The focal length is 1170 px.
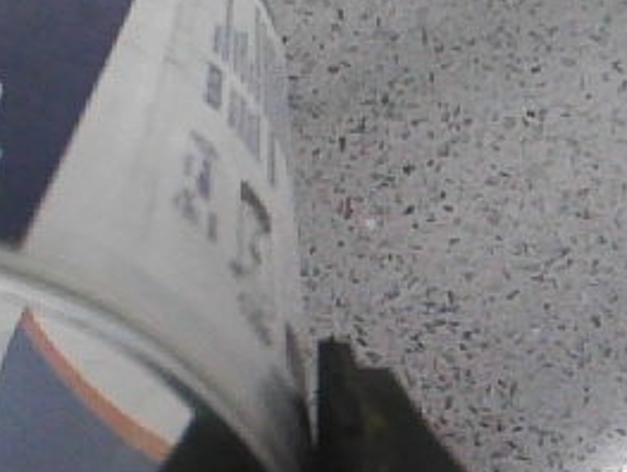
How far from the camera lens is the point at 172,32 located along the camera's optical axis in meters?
0.149

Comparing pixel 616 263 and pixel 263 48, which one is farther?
pixel 616 263

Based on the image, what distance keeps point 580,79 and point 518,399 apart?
0.276 ft

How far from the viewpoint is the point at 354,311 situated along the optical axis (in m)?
0.299

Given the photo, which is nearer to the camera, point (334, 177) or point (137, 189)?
point (137, 189)

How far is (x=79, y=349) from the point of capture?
0.172m

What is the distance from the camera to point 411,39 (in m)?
0.310

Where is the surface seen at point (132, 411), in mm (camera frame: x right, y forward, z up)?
(-26, 169, -25)

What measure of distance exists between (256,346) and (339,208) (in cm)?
19.2

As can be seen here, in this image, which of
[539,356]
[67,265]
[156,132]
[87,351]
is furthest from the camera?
[539,356]

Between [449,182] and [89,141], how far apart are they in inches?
7.78

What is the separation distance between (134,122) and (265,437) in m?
0.037

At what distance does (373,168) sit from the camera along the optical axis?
305 mm

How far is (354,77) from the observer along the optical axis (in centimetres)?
30.9

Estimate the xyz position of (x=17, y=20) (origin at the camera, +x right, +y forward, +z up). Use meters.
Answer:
(-0.035, 0.138, 0.026)

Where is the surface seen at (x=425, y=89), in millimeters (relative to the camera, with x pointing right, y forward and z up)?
(30, 307, 39)

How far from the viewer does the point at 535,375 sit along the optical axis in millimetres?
294

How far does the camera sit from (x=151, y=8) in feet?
0.503

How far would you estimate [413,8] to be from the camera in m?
0.311

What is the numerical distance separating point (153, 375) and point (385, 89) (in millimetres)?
217

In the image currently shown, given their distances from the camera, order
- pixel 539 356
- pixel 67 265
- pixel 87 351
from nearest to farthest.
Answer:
pixel 67 265
pixel 87 351
pixel 539 356

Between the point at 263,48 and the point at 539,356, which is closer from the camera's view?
the point at 263,48
